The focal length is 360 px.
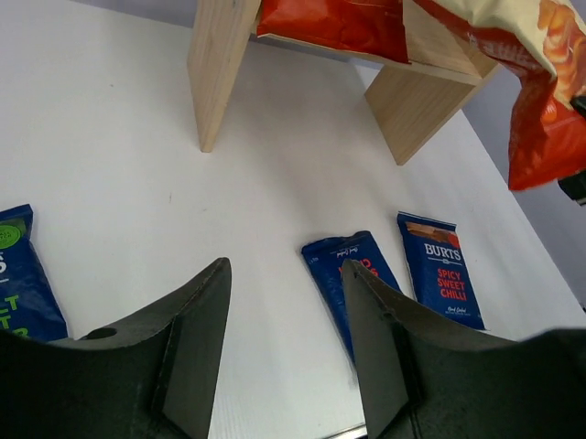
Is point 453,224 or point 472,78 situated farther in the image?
point 453,224

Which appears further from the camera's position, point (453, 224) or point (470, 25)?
point (453, 224)

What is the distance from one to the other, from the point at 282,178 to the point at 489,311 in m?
0.41

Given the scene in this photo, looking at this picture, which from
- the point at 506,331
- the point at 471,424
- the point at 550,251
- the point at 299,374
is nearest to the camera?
the point at 471,424

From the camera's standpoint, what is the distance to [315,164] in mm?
613

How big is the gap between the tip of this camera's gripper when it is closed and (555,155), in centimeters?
26.8

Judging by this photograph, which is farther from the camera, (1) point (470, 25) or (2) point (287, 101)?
(2) point (287, 101)

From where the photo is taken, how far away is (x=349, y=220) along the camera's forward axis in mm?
576

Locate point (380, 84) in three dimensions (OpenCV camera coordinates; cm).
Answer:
(17.9, -28.8, 73.8)

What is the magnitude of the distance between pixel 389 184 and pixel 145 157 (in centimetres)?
42.2

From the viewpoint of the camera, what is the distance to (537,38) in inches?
11.00

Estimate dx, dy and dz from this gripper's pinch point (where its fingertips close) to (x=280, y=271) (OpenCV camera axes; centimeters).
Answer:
(-1.7, 4.5, 33.0)

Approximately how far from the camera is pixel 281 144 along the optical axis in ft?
1.99

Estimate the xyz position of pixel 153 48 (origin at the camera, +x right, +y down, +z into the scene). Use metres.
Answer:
(-0.239, -0.297, 0.599)

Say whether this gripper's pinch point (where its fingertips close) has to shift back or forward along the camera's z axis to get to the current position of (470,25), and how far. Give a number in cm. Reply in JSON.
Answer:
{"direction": "forward", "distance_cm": 15.4}

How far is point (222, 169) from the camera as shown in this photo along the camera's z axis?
20.80 inches

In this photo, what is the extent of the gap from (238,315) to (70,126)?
0.33 m

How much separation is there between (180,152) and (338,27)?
0.27 m

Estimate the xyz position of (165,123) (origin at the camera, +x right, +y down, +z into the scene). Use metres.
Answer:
(-0.192, -0.149, 0.529)

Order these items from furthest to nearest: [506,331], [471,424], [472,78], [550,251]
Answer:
[550,251] > [506,331] > [472,78] > [471,424]

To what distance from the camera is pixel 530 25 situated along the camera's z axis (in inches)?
10.96

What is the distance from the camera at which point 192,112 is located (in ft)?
1.84

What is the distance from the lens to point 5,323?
0.31 metres

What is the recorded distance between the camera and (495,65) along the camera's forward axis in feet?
1.71

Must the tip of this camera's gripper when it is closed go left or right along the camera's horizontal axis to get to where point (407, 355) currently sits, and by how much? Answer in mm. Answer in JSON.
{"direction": "right", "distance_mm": 25}

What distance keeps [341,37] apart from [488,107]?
0.73 meters
